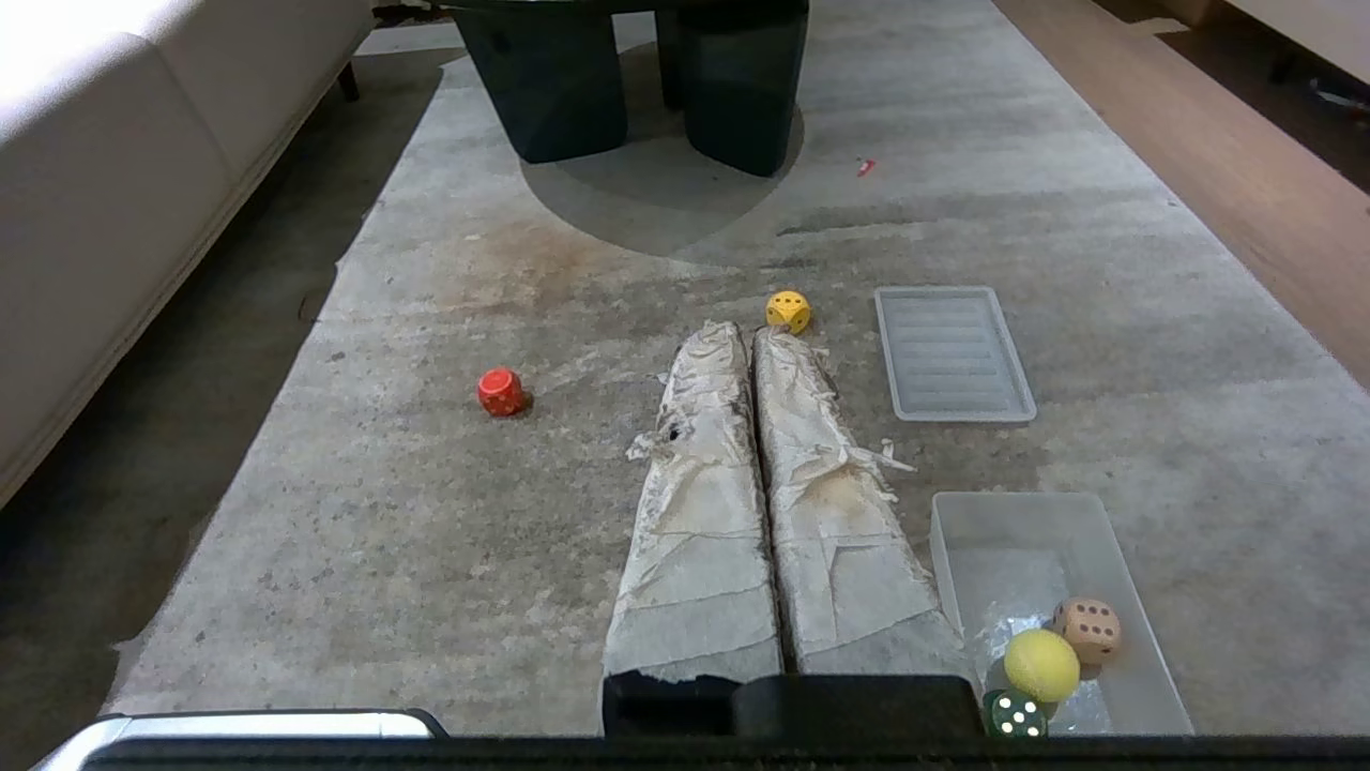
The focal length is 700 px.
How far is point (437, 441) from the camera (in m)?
0.978
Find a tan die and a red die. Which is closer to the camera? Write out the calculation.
Tan die: pixel (1085, 628), depth: about 68.2 cm
Red die: pixel (501, 392), depth: about 96.8 cm
Comparison: 68.2 < 96.8
Answer: tan die
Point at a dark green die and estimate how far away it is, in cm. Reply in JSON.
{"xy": [1011, 714], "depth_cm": 63.3}
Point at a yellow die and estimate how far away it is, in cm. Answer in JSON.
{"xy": [787, 313], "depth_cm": 103.0}
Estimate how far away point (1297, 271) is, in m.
1.097
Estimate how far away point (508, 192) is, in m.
1.417
